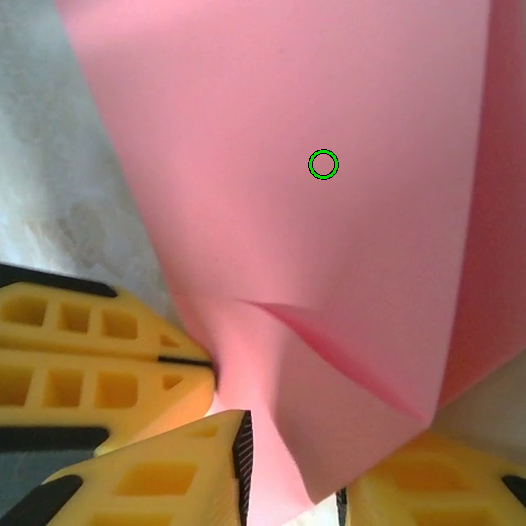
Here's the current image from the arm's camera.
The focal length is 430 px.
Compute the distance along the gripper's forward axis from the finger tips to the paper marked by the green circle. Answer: Roughly 0.007 m.
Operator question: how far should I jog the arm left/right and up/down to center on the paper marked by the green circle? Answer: Right: 0.005 m / up: 0.056 m.
